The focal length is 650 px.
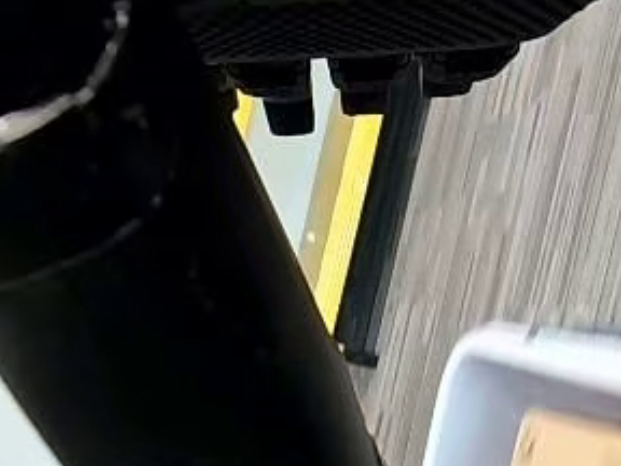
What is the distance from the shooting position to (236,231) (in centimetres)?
6.3

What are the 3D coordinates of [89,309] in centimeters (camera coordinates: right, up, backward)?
(-1.9, -0.7, -5.6)

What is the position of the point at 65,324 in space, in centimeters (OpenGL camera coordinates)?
(-2.2, -0.8, -5.6)

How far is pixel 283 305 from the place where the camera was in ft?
0.224

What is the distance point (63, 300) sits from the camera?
55mm

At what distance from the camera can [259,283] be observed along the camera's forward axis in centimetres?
6.5

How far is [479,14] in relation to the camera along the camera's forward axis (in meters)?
0.070

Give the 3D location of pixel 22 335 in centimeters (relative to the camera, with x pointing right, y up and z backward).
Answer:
(-2.6, -0.9, -5.7)

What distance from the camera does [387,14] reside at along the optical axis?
69mm

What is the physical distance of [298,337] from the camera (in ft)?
0.230

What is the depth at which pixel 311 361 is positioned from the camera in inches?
2.83

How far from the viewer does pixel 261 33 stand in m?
0.073
